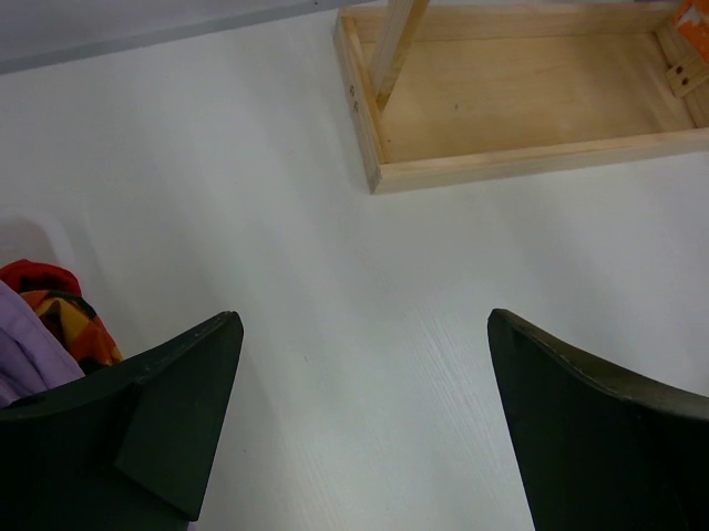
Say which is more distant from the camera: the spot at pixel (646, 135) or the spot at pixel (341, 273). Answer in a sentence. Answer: The spot at pixel (646, 135) is further.
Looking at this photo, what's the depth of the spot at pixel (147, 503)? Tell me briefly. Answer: Looks like 3.5 inches.
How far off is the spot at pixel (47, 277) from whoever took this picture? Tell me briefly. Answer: Roughly 11.8 inches from the viewpoint.
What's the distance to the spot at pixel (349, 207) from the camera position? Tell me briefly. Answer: About 20.6 inches from the camera.
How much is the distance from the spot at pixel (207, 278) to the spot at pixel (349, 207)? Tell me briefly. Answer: Best guess: 7.2 inches.
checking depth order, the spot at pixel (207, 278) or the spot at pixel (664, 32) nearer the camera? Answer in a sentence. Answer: The nearer one is the spot at pixel (207, 278).
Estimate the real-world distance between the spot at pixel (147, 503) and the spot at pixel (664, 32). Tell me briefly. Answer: 36.3 inches or so.
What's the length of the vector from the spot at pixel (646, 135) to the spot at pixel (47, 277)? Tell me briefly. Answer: Best guess: 27.7 inches.
